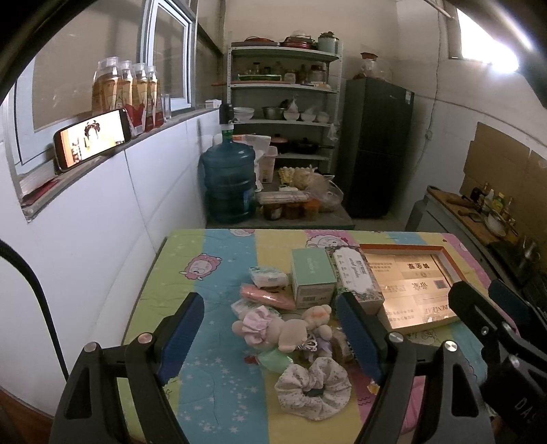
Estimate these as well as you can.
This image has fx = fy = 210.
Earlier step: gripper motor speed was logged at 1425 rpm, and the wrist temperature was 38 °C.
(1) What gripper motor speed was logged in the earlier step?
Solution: 1425 rpm
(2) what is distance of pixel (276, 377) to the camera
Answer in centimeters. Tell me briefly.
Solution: It's 25.7 centimetres away.
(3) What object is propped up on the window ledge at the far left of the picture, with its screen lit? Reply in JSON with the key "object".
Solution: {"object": "smartphone"}
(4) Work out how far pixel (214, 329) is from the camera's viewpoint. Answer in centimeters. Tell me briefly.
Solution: Its depth is about 31.8 centimetres.
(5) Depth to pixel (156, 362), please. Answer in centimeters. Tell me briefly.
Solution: Depth: 6.3 centimetres.
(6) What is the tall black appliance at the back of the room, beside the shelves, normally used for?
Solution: keeping food cold
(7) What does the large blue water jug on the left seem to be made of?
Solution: plastic
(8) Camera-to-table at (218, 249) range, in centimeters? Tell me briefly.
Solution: Looks like 47.9 centimetres.
